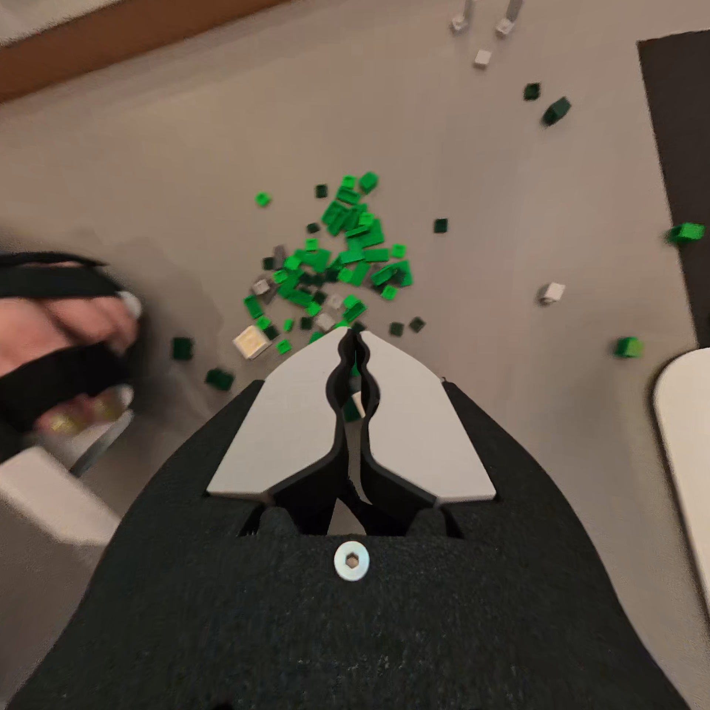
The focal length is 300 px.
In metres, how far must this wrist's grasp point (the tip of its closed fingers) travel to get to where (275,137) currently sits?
0.169

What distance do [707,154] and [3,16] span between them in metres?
0.464

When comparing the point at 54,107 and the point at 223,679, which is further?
the point at 54,107

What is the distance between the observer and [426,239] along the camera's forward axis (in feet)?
0.645

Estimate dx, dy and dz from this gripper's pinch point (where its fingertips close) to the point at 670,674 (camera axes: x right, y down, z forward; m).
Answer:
(0.182, 0.194, 0.028)

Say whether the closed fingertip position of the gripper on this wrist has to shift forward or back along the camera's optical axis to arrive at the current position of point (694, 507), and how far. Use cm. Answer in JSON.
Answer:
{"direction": "forward", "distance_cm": 2.5}

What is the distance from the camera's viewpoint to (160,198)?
0.734 feet

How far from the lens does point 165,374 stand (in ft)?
0.730

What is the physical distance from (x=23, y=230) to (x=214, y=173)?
0.556 ft

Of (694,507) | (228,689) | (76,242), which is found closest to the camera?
(228,689)

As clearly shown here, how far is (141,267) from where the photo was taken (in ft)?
0.741

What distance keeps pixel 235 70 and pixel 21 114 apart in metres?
0.185

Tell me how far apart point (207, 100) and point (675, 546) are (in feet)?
1.382

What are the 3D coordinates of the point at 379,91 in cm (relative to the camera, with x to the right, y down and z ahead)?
(1.7, -17.8, 20.1)

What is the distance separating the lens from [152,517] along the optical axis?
5.9 cm

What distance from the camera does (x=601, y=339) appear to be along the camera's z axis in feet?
0.594

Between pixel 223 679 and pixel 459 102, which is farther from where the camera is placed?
pixel 459 102

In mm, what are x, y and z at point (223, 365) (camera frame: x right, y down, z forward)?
(-95, 7, 216)

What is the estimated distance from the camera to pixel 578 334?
18.3 centimetres

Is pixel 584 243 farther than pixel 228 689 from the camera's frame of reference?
Yes

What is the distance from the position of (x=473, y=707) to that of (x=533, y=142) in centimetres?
25.2

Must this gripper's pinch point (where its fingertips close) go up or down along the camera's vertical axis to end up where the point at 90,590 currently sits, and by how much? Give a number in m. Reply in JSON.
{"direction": "down", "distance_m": 0.048}

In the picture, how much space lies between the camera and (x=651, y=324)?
17.7cm

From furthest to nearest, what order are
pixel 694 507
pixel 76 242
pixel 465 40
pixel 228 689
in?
pixel 76 242 → pixel 465 40 → pixel 694 507 → pixel 228 689

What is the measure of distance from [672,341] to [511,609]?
0.215 m

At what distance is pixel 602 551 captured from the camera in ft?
0.587

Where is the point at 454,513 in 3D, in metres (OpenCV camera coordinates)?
(0.020, 0.032, 0.061)
